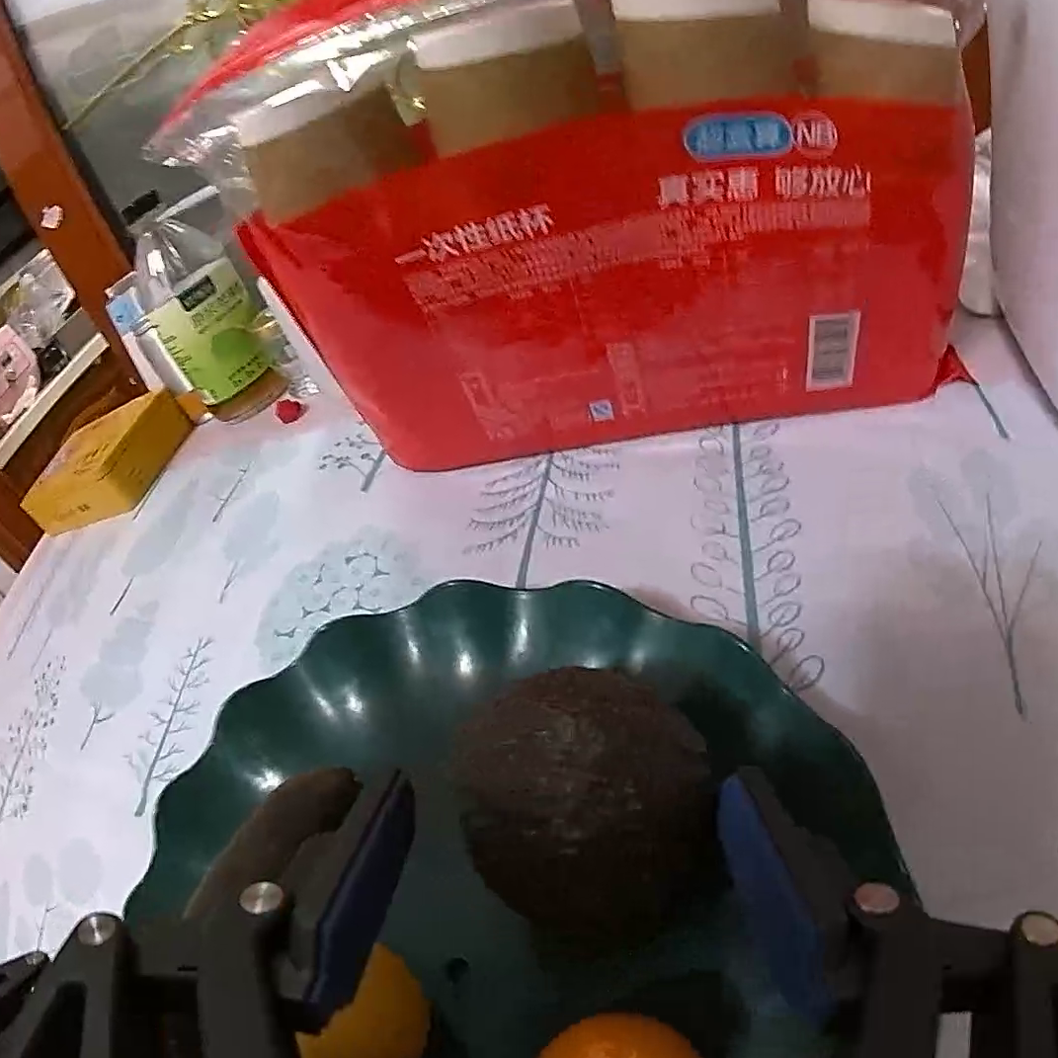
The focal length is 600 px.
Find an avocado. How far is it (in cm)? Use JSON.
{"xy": [585, 810], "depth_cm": 11.3}
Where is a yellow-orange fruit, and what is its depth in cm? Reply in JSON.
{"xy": [366, 1037], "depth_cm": 10.9}
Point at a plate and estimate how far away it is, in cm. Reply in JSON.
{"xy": [406, 652], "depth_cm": 19.6}
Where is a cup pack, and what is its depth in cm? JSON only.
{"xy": [644, 285], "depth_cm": 18.7}
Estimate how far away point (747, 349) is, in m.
0.212
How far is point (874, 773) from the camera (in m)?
0.155
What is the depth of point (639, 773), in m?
0.115
